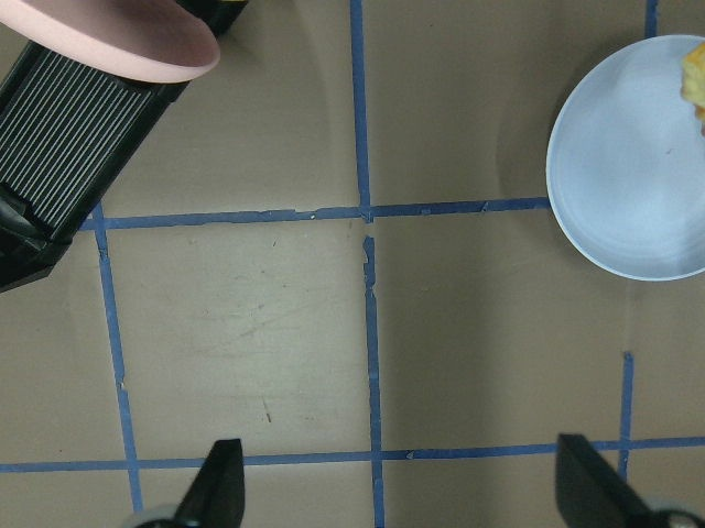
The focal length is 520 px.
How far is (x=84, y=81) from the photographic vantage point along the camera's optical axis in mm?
426

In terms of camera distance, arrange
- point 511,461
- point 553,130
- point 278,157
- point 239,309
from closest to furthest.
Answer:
point 553,130 → point 278,157 → point 239,309 → point 511,461

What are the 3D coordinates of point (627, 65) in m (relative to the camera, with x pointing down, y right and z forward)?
(-0.164, 0.220, 0.427)

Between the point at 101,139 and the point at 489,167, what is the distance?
33.4 cm

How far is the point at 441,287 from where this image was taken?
0.482 meters

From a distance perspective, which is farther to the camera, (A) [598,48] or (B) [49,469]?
(B) [49,469]

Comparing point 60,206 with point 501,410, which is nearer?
point 60,206

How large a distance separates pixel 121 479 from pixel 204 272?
24.2 centimetres

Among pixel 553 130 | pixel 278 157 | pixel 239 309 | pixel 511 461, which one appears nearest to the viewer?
pixel 553 130

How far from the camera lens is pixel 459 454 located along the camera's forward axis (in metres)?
0.520

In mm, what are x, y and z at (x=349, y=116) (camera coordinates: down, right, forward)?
(-127, -10, 446)

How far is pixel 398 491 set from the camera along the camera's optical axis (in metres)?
0.531

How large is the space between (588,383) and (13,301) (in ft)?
1.829

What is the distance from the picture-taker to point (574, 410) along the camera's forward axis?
0.510 meters

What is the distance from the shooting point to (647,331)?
0.490 meters

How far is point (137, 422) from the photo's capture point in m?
0.515

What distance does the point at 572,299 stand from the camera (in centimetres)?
48.4

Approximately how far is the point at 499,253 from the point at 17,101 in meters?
0.437

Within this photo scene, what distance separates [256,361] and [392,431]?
0.153 m

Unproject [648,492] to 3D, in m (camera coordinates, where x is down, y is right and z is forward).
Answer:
(0.238, 0.297, 0.532)

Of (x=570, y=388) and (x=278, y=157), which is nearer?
(x=278, y=157)

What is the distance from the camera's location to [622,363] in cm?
49.8

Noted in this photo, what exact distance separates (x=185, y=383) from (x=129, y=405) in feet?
0.206
